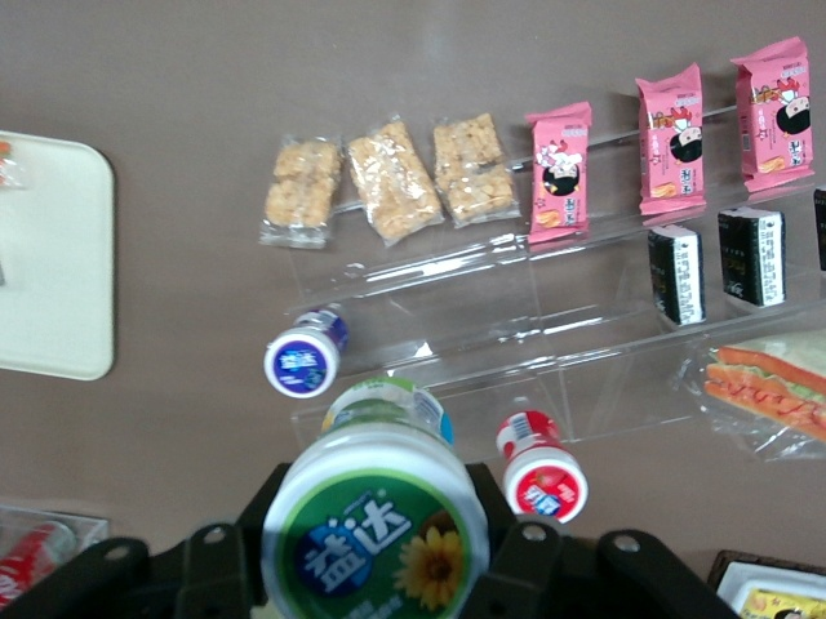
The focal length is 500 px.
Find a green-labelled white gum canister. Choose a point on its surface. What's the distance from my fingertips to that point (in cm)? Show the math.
Where the fingertips would meet: at (387, 481), depth ≈ 15.5 cm
Green-labelled white gum canister: at (377, 522), depth ≈ 11.6 cm
Ahead = object depth - fingertip depth = 11.6 - 15.5 = -3.9 cm
Right of the fingertips ≈ 0.0 cm
Down from the fingertips ≈ -0.4 cm
Straight-line distance = sqrt(ahead^2 + right^2 + down^2) = sqrt((-3.9)^2 + 0.0^2 + (-0.4)^2) = 3.9 cm
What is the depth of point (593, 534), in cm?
61.3
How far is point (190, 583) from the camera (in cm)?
8.5
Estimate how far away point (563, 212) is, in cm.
45.9
